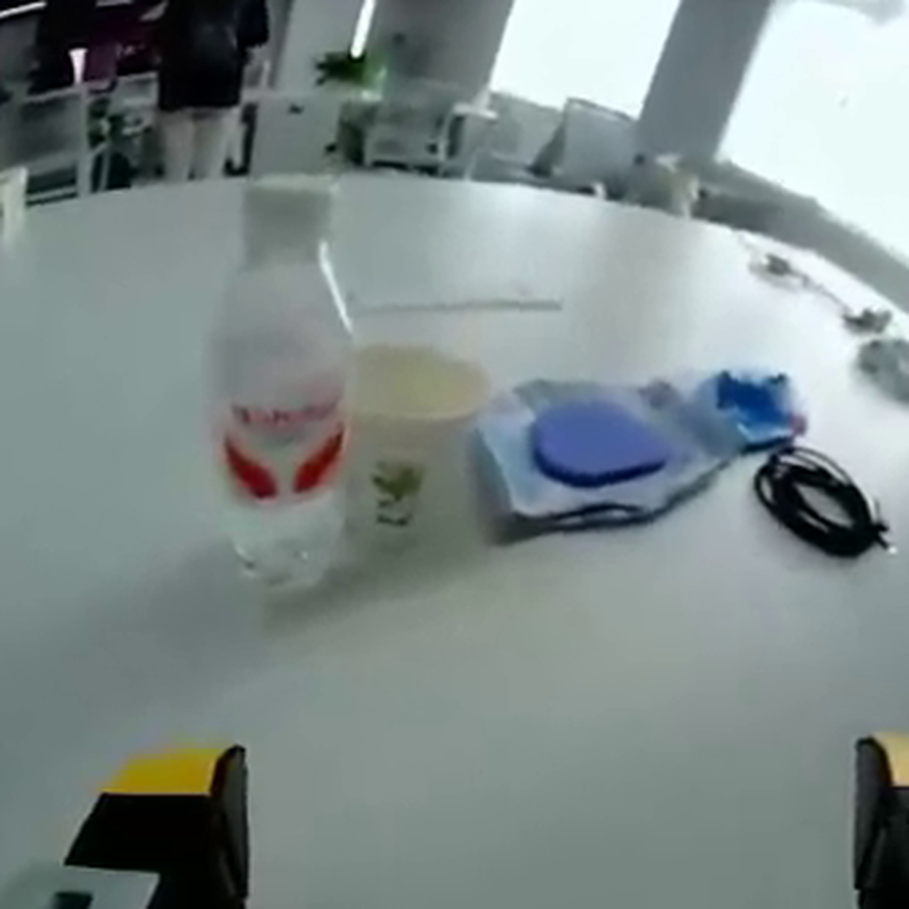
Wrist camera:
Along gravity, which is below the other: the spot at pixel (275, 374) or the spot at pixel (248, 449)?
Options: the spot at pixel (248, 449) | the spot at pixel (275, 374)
the spot at pixel (248, 449)
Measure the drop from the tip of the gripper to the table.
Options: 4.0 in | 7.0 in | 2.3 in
4.0 in
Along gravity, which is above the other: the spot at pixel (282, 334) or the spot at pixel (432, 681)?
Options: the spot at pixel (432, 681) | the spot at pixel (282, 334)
the spot at pixel (282, 334)
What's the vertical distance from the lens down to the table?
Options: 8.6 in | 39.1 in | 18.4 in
8.6 in
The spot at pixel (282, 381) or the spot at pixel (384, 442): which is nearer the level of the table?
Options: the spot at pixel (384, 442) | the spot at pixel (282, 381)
the spot at pixel (384, 442)
